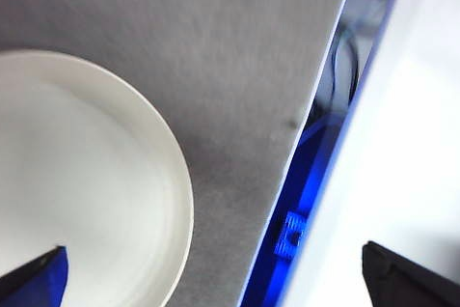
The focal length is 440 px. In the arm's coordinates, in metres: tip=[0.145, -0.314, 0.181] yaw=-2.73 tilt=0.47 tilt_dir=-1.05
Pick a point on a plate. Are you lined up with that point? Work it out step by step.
Plate: pixel (34, 152)
Where the gripper would land: (232, 241)
Gap right in the picture ≈ -0.131 m
Gap up in the picture ≈ 0.059 m
Picture right, in the arm's axes = (cos(yaw), sin(yaw)) = (cos(-2.73), sin(-2.73)) = (-0.916, -0.400)
Picture up, in the arm's axes = (-sin(yaw), cos(yaw)) = (0.400, -0.916)
Move = gap right × picture right + gap up × picture up = -0.131 × (-0.916, -0.400) + 0.059 × (0.400, -0.916) = (0.144, -0.002) m
New position = tip + move = (0.145, -0.314) + (0.144, -0.002) = (0.289, -0.316) m
Length of the move = √(0.144² + (-0.002)²) = 0.144 m
Lined up (within 0.02 m)? 0.144 ≥ 0.02, so no
